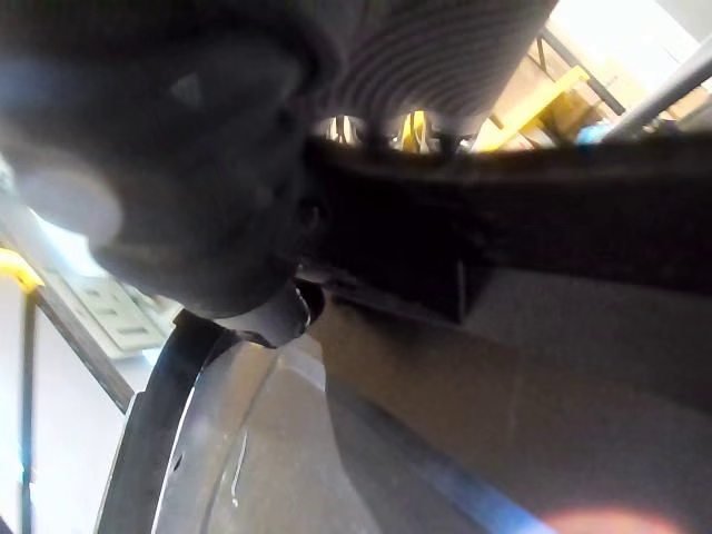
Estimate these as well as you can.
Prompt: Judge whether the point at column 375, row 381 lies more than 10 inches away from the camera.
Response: No

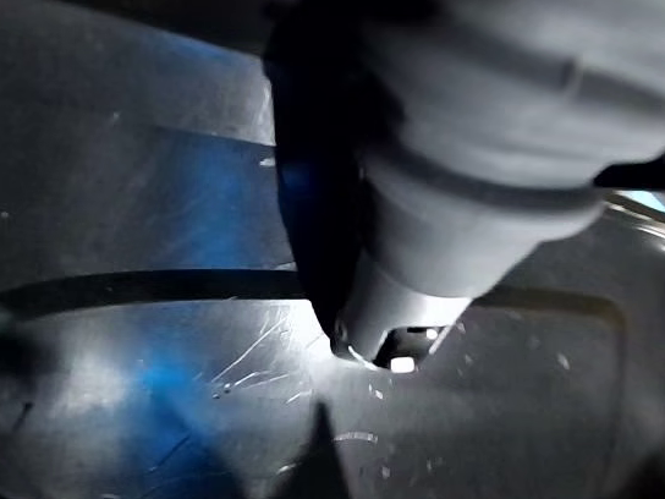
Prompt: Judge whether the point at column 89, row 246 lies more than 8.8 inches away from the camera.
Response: No

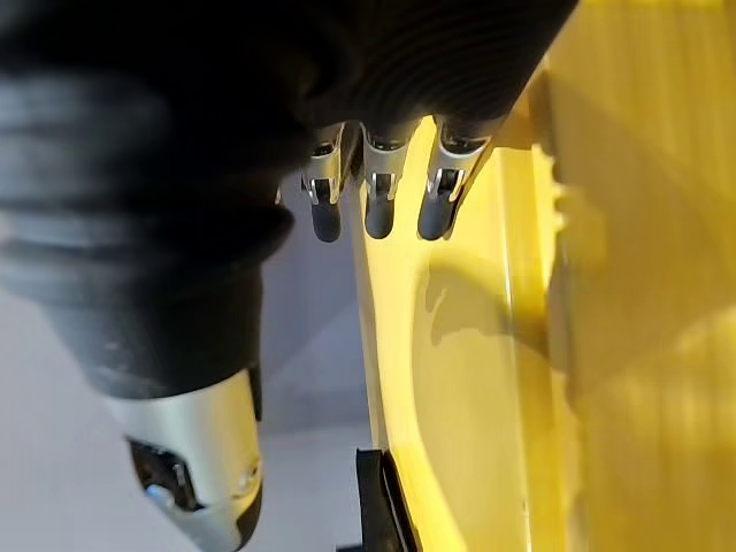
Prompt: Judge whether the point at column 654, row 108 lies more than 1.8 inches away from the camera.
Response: Yes

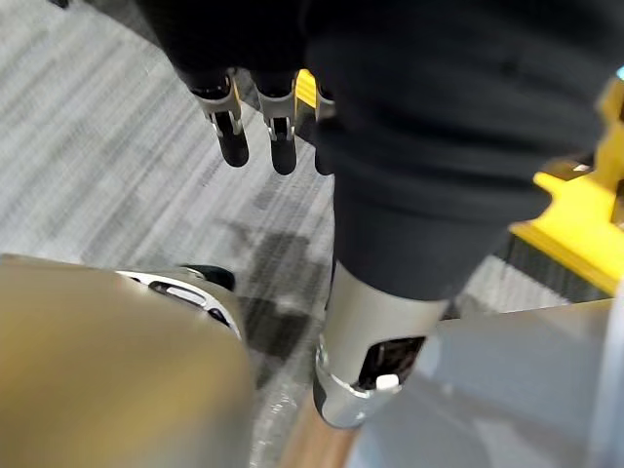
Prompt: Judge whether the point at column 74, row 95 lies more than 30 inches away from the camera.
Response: No

